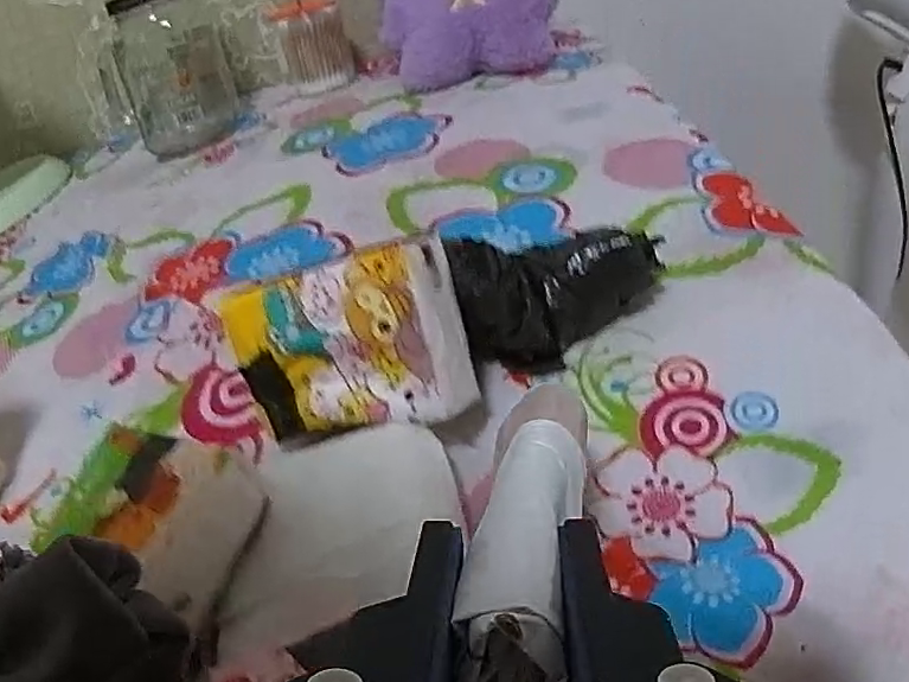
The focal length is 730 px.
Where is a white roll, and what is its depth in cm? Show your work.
Position in the image: (529, 509)
Edges: (465, 560), (561, 572)
Size in the image = √((561 - 465)² + (572 - 560)²) = 97 px
Physical size ≈ 1.5 cm
Depth = focal length · physical size / size in the image = 730 · 1.5 / 97 = 11.3 cm
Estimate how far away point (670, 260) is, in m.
0.286
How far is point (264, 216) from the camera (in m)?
0.392
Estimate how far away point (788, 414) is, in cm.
21.2
